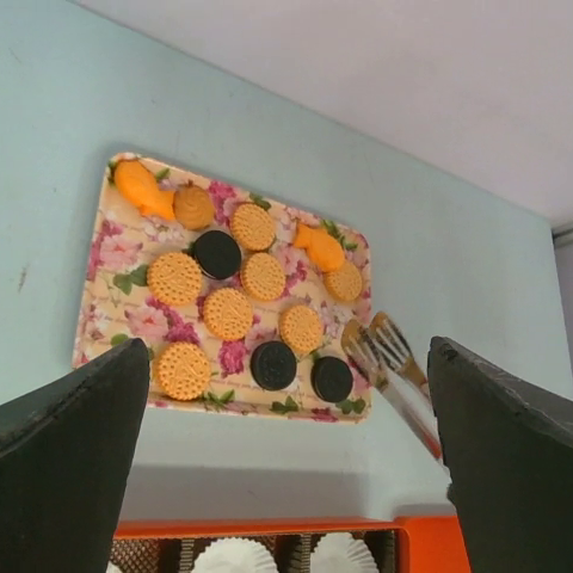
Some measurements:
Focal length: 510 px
Should the camera pan right to bring the floral tray at x=123, y=313 to the centre of the shot?
Answer:
No.
To narrow the gap between the black cookie at x=273, y=361 and the orange cookie at x=172, y=275 by nudging only the orange cookie at x=172, y=275, which side of the orange cookie at x=172, y=275 do you touch, left or right, in the camera's view?
Answer:
Left.
Filling the blank in 'the orange cookie at x=172, y=275 is to the ___ of the black cookie at x=273, y=361', which word makes it false, right or left?
Answer:
Right.
Treated as a south-up map, would the black cookie at x=273, y=361 lie to the south of the orange cookie at x=172, y=275?
Answer:
No.
Moving the floral tray at x=123, y=313 the greatest distance sideways to touch a side border, which border, right or left, would it touch?
Answer:
Right.
